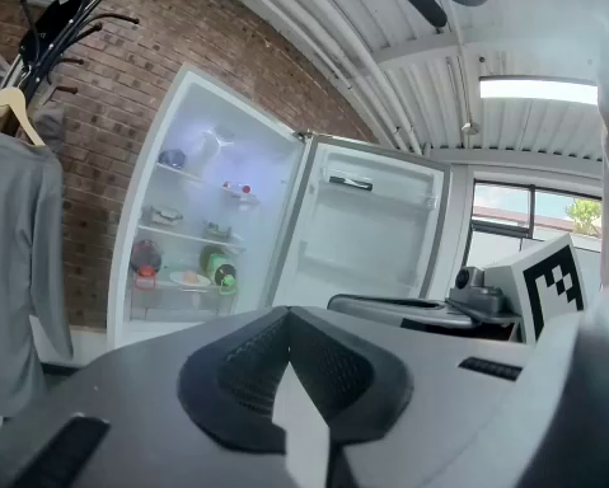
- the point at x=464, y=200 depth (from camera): 95 inches
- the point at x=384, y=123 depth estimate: 75 inches
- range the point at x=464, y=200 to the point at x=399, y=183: 113 inches
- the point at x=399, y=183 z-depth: 21 inches
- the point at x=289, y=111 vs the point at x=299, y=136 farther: The point at x=289, y=111
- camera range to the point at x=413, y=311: 5 inches
